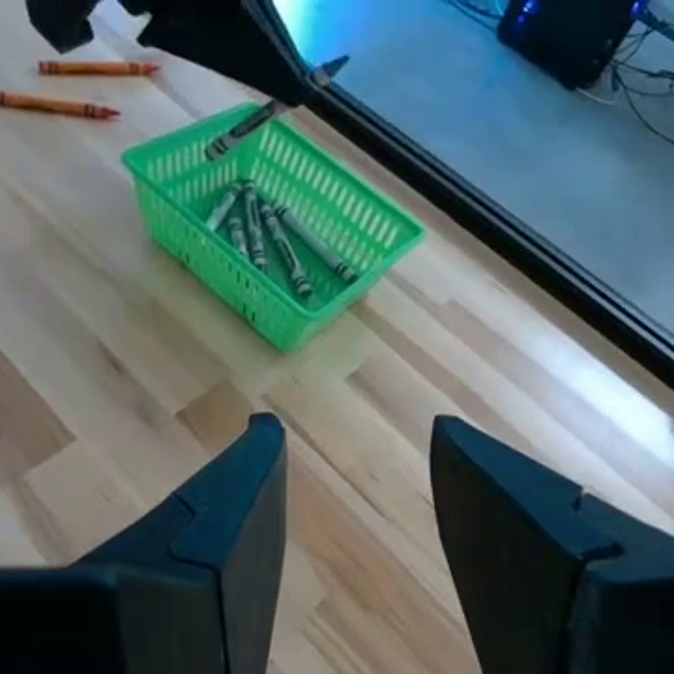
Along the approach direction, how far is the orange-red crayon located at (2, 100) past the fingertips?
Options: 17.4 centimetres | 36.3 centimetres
36.3 centimetres
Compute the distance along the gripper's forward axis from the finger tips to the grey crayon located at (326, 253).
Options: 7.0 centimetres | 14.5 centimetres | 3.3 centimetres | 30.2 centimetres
30.2 centimetres
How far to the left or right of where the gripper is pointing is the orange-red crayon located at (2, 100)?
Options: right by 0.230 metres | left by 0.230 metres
left by 0.230 metres
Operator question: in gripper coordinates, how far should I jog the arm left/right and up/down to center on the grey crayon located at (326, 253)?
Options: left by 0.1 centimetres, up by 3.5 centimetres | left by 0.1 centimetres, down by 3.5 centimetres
left by 0.1 centimetres, down by 3.5 centimetres
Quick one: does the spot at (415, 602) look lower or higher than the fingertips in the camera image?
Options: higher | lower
lower
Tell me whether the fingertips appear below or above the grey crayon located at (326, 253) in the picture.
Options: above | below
below
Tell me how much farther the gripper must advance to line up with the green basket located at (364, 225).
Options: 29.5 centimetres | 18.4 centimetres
29.5 centimetres
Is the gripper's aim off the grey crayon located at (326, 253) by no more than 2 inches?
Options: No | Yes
Yes
